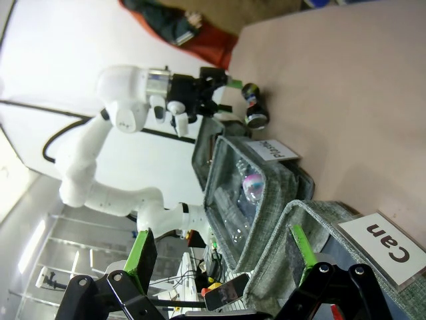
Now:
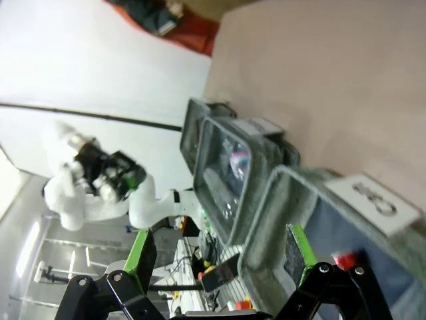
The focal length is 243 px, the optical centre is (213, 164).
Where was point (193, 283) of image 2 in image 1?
[195, 298]
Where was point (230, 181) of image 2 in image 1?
[241, 202]
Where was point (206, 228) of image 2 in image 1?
[212, 244]
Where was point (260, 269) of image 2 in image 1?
[266, 298]
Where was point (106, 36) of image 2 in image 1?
[123, 42]
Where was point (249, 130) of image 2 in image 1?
[264, 154]
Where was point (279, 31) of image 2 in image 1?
[300, 52]
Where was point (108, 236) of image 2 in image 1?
[114, 240]
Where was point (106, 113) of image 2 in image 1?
hidden
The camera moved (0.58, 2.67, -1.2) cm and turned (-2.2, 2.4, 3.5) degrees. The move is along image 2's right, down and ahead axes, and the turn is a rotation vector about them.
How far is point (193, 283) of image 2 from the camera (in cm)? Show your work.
Match in image 1: (195, 298)
Lens distortion: too large to triangulate
Depth ~ 102.5 cm
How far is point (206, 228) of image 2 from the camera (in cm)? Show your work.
Match in image 1: (212, 244)
Lens distortion: small
With the camera's turn undone = (212, 244) rotated by (2.2, -2.4, -3.5) degrees = (206, 234)
Disparity in y = 234 - 228 = 6 px, too small to triangulate
Depth ~ 107.4 cm
